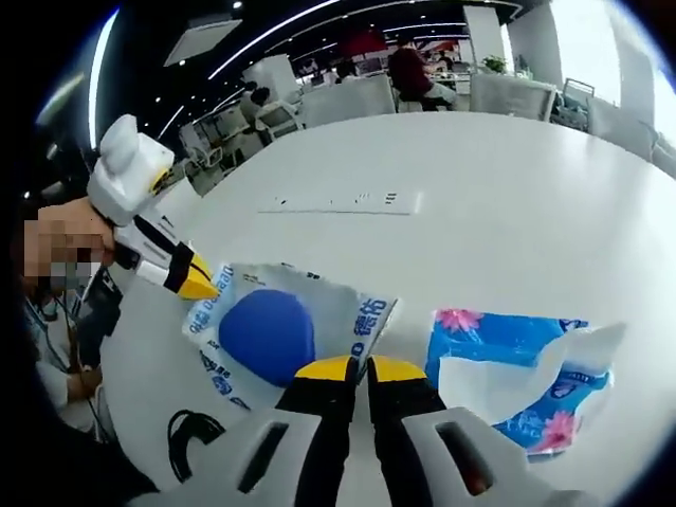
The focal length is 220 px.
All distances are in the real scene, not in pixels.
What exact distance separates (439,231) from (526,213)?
13.1cm

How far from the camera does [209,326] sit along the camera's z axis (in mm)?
215

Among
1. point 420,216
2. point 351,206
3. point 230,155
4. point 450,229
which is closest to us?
point 450,229

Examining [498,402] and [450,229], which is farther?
[450,229]

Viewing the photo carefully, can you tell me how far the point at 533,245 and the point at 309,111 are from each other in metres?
1.131

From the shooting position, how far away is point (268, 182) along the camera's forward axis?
0.528 m

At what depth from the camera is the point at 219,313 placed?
0.224 m

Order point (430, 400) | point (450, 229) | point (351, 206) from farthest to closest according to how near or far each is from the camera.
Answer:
point (351, 206) → point (450, 229) → point (430, 400)

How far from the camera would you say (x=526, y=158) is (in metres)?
0.294

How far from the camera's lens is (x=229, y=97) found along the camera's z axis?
4.084m

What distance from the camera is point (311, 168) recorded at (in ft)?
1.632

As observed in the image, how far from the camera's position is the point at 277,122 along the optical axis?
232.1 cm

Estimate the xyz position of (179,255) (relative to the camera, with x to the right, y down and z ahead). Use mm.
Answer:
(-166, 2, 190)

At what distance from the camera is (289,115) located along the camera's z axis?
2275mm

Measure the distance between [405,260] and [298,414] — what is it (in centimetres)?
19.0

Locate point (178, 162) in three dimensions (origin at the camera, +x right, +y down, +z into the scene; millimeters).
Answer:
(-4007, -2241, 4149)

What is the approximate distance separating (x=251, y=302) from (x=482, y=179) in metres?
0.362

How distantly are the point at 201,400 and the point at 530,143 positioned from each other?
2.484ft

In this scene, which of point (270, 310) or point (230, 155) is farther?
point (230, 155)

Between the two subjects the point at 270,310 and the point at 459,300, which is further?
the point at 270,310

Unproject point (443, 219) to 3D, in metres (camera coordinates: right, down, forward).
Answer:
(0.128, -0.042, 0.249)

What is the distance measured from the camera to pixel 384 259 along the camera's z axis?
0.235 meters

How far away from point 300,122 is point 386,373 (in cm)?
287.2
